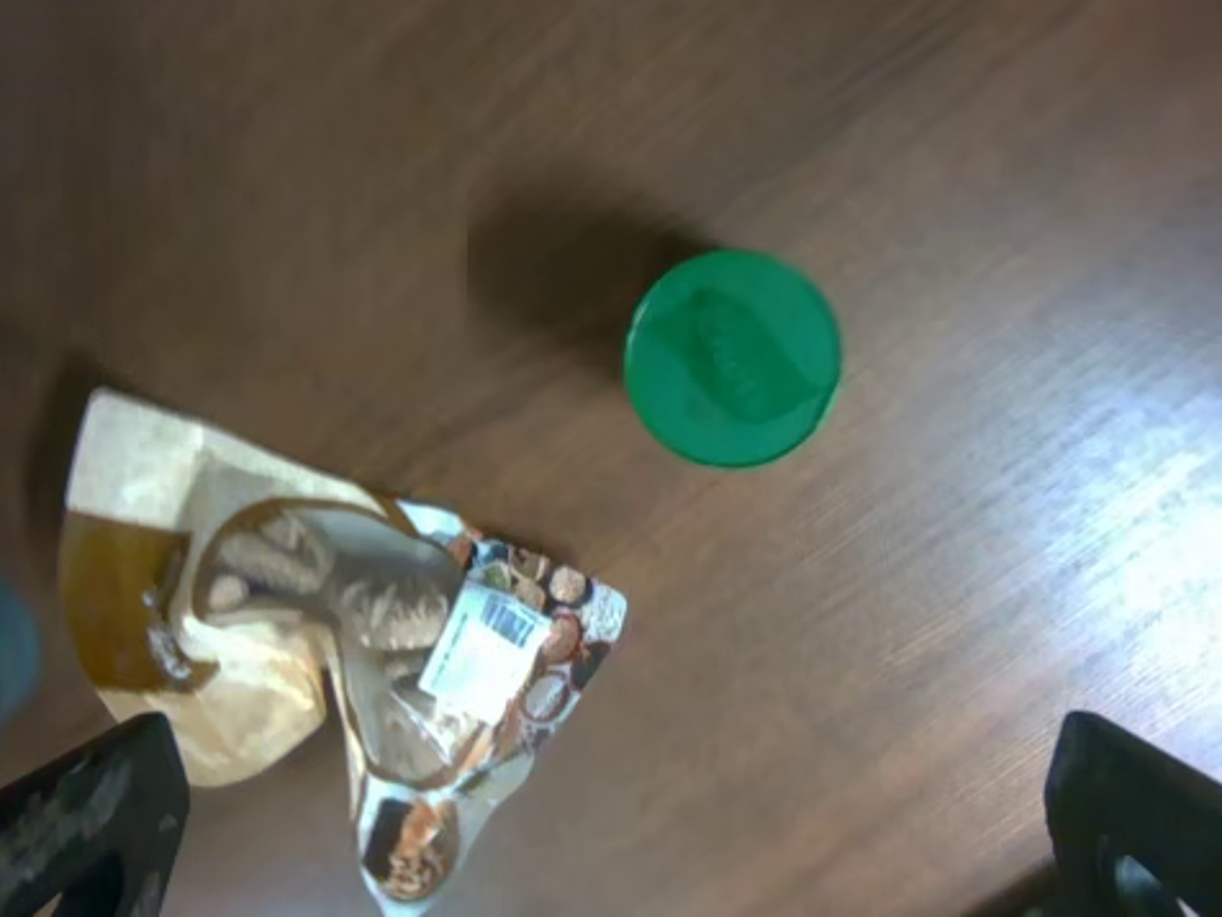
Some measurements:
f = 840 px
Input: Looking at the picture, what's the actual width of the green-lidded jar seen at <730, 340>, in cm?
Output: approximately 6.4cm
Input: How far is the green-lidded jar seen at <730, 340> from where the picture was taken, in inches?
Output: approximately 9.8in
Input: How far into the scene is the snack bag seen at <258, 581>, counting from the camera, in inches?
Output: approximately 12.4in
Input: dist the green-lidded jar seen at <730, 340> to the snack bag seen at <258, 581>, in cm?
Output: approximately 20.2cm
